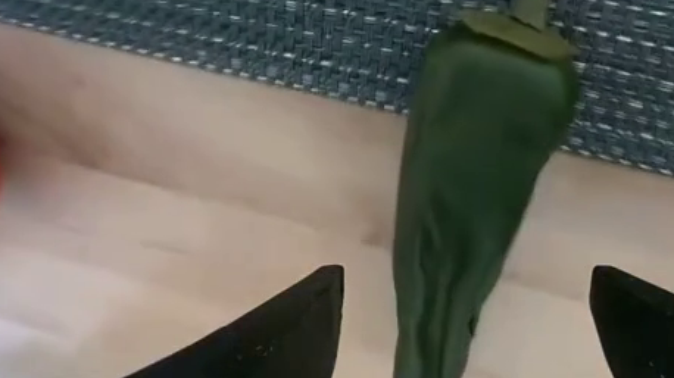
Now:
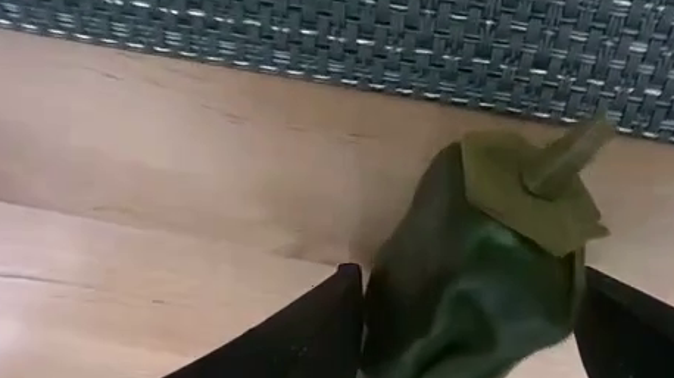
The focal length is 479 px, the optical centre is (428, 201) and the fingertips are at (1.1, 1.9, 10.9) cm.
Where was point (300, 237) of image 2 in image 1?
[374, 225]
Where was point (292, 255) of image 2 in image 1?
[366, 240]
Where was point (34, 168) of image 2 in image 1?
[187, 166]
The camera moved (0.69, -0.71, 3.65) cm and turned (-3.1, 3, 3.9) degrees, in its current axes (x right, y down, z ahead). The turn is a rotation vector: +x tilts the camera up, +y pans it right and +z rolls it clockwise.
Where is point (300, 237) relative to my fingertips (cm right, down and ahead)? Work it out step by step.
In image 1: (374, 225)
Lens distortion: small
Corrected for the turn = (374, 225) rotated by (3.1, -3, -3.9) degrees = (349, 204)
Parallax in x = 349 - 300 = 49 px
Pixels from centre = 349 - 428 = -79 px
Depth = (focal length * move right - pixels from centre * move ahead) / parallax = (479 * 0.69 - (-79) * 3.65) / 49 = (330.51 - (-288.35)) / 49 = 618.86 / 49 = 12.6 cm
Right of the camera = (x - centre x) * depth / focal length = (300 - 428) * 12.6 / 479 = -3.4 cm
Down from the camera = (y - centre y) * depth / focal length = (237 - 201) * 12.6 / 479 = 0.9 cm
Offset = (right, down, depth) - fingertips = (-3.4, 0.9, 12.6) - (1.1, 1.9, 10.9) = (-4.5, -1.0, 1.7) cm
Between the fingers? no
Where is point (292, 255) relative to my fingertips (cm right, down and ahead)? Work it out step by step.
In image 1: (366, 240)
Lens distortion: small
Corrected for the turn = (366, 240) rotated by (3.1, -3, -3.9) degrees = (342, 219)
Parallax in x = 342 - 292 = 50 px
Pixels from centre = 342 - 428 = -86 px
Depth = (focal length * move right - pixels from centre * move ahead) / parallax = (479 * 0.69 - (-86) * 3.65) / 50 = (330.51 - (-313.9)) / 50 = 644.41 / 50 = 12.9 cm
Right of the camera = (x - centre x) * depth / focal length = (292 - 428) * 12.9 / 479 = -3.7 cm
Down from the camera = (y - centre y) * depth / focal length = (255 - 201) * 12.9 / 479 = 1.5 cm
Offset = (right, down, depth) - fingertips = (-3.7, 1.5, 12.9) - (1.1, 1.9, 10.9) = (-4.8, -0.4, 2.0) cm
Between the fingers? no
